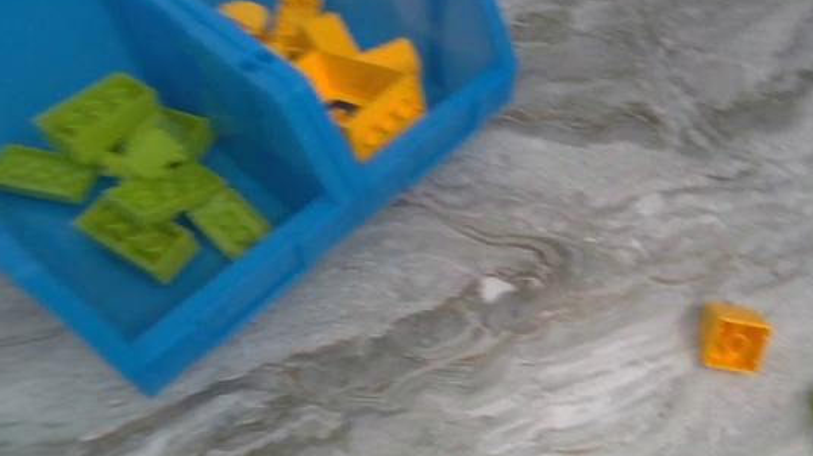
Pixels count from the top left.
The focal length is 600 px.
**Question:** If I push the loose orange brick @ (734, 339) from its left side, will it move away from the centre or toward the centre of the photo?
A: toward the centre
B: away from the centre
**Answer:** B

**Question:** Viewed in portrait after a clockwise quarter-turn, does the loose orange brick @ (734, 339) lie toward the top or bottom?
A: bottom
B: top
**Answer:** A

